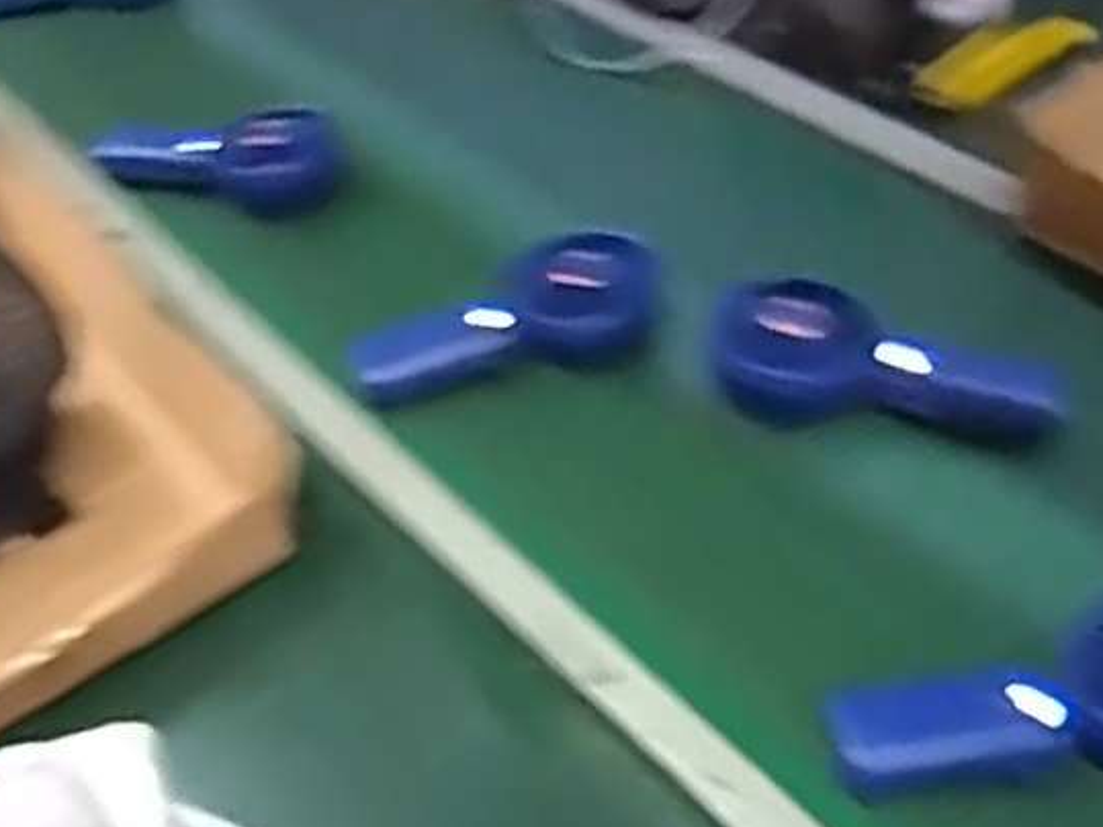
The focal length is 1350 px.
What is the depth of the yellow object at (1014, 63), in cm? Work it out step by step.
Edge pixels: (924, 103), (1073, 17)
Real size ≈ 12.0 cm
Size in pixels = √((1073 − 924)² + (103 − 17)²) = 172 px
Distance = focal length × real size / size in pixels = 1350 × 12.0 / 172 = 94.2 cm
